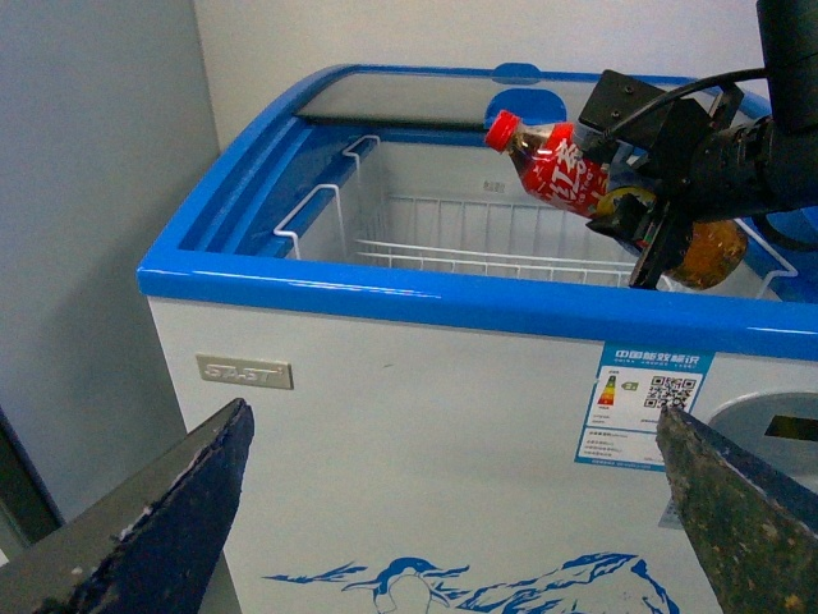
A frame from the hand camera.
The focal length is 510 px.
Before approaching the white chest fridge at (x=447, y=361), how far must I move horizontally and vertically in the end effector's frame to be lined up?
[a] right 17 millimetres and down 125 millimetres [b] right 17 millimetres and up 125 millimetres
a
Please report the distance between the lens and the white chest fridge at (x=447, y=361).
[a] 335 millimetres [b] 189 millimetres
a
